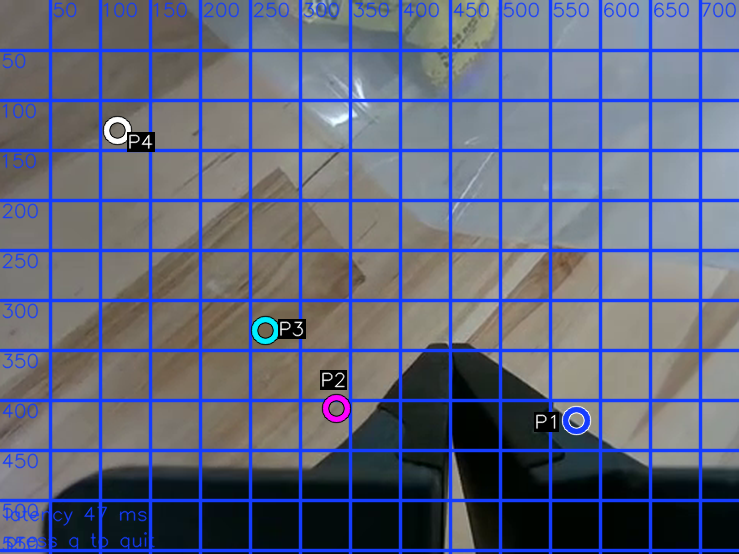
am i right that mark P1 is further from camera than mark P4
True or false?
True
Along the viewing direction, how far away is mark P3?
15.2 centimetres
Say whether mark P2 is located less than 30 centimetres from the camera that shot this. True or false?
True
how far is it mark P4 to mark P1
20.0 centimetres
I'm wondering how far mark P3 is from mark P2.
3.5 centimetres
